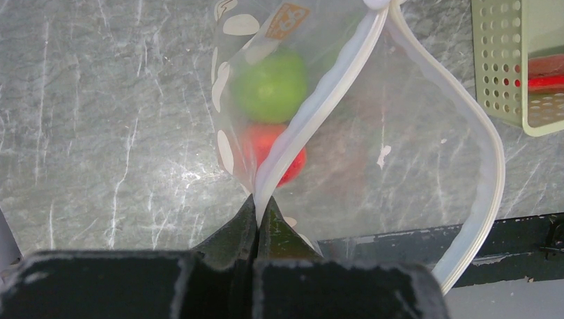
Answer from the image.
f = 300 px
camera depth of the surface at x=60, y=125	35.1 cm
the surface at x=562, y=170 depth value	43.6 cm
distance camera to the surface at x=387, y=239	44.7 cm
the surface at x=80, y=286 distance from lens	3.1 cm
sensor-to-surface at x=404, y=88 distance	37.6 cm
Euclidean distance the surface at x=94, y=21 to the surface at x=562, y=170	63.9 cm
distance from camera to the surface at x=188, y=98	35.5 cm
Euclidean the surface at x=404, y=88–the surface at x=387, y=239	21.8 cm
